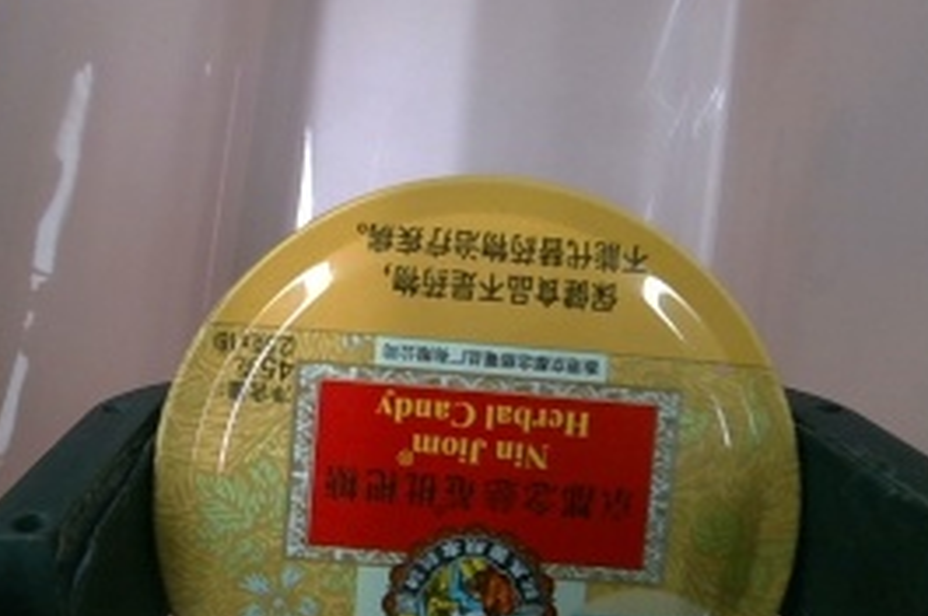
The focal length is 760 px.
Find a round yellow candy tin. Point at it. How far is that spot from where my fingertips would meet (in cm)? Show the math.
Where the fingertips would meet: at (443, 435), depth ≈ 11.4 cm
Round yellow candy tin: at (478, 498), depth ≈ 7.5 cm
Ahead = object depth − fingertip depth = 7.5 − 11.4 = -3.9 cm
Right of the fingertips ≈ 0.0 cm
Down from the fingertips ≈ 0.4 cm
Straight-line distance = √(ahead² + right² + down²) = √((-3.9)² + 0.0² + 0.4²) = 3.9 cm
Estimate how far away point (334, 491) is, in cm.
7.6
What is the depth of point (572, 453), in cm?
7.5
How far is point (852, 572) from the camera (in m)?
0.074
